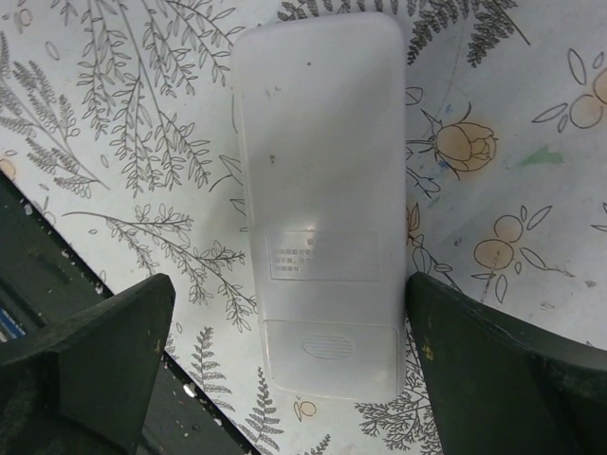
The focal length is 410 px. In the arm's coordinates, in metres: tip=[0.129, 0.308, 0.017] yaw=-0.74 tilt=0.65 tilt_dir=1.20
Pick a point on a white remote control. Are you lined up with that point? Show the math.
White remote control: at (316, 66)
Spot straight below the gripper: (289, 282)
Gap right in the image ≈ 0.011 m
Gap up in the image ≈ 0.072 m
Image right, in the arm's axes = (cos(yaw), sin(yaw)) = (cos(-0.74), sin(-0.74)) = (0.738, -0.674)
Image up, in the arm's axes = (-sin(yaw), cos(yaw)) = (0.674, 0.738)
Move = gap right × image right + gap up × image up = 0.011 × (0.738, -0.674) + 0.072 × (0.674, 0.738) = (0.057, 0.046) m
Goal = tip + move = (0.129, 0.308) + (0.057, 0.046) = (0.186, 0.354) m
Length of the move = √(0.057² + 0.046²) = 0.073 m
Lined up (within 0.02 m)? 0.073 ≥ 0.02, so no
